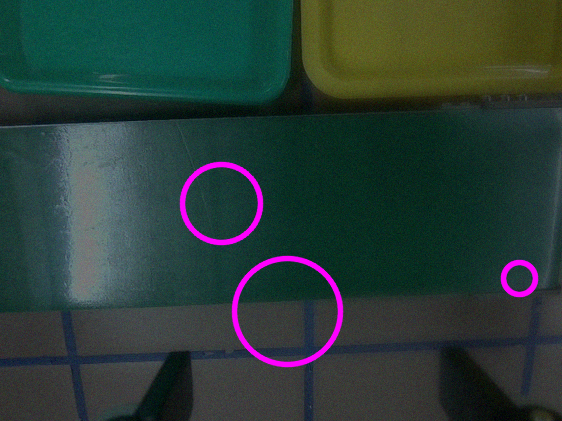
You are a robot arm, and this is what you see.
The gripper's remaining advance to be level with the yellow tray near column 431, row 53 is 221 millimetres.
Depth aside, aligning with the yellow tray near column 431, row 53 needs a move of 119 millimetres to the right and 173 millimetres up.
